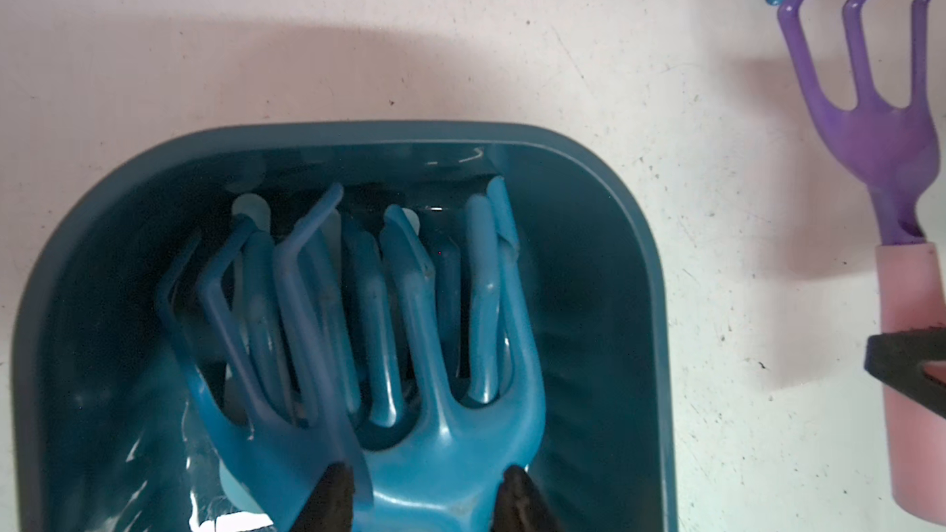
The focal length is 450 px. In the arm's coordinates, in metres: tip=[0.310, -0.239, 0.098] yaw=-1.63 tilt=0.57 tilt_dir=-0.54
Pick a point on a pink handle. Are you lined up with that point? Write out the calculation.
Pink handle: at (930, 448)
Where the gripper would land: (382, 421)
Error right in the picture ≈ 0.222 m
Error up in the picture ≈ -0.029 m
Picture right, in the arm's axes = (cos(yaw), sin(yaw)) = (cos(-1.63), sin(-1.63)) = (-0.059, -0.998)
Picture up, in the arm's axes = (-sin(yaw), cos(yaw)) = (0.998, -0.059)
Move = error right × picture right + error up × picture up = 0.222 × (-0.059, -0.998) + (-0.029) × (0.998, -0.059) = (-0.042, -0.220) m
New position = tip + move = (0.310, -0.239) + (-0.042, -0.220) = (0.268, -0.459) m
Length of the move = √((-0.042)² + (-0.220)²) = 0.224 m
Lined up (within 0.02 m)? 0.224 ≥ 0.02, so no
